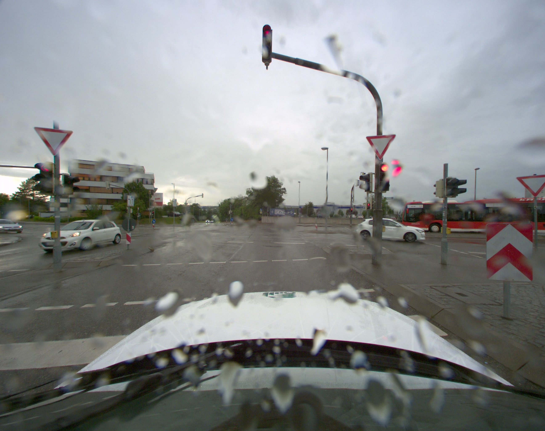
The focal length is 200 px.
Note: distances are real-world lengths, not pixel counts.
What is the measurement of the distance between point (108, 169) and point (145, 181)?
29.9ft

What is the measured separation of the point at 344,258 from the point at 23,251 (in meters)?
15.7

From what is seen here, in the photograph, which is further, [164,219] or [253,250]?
[164,219]

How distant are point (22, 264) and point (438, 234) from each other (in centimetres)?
1214

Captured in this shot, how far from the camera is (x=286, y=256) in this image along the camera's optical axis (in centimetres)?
774

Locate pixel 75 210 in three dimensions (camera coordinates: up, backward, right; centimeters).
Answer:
(106, -5385, -5312)

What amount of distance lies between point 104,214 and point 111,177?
34.4 feet

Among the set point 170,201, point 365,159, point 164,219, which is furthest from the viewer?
point 164,219

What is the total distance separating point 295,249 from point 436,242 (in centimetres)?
632

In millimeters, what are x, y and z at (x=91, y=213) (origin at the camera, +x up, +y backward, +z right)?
(118, -50618, -45908)

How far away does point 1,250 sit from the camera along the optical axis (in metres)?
10.8

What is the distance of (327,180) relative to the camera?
785 inches

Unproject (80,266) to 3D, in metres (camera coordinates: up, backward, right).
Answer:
(-1.61, -6.33, -6.07)

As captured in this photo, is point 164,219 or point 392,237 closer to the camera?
point 392,237

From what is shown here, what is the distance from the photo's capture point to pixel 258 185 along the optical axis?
49.1m

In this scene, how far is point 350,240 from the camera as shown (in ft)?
41.6

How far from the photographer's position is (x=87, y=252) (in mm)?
9240

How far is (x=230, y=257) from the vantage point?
7.65 m

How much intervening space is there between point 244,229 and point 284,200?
25108mm

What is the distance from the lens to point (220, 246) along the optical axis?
10439mm

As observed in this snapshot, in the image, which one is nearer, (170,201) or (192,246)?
(192,246)

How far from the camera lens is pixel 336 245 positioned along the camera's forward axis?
384 inches

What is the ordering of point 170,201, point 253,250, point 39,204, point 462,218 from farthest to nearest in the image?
point 39,204
point 170,201
point 462,218
point 253,250
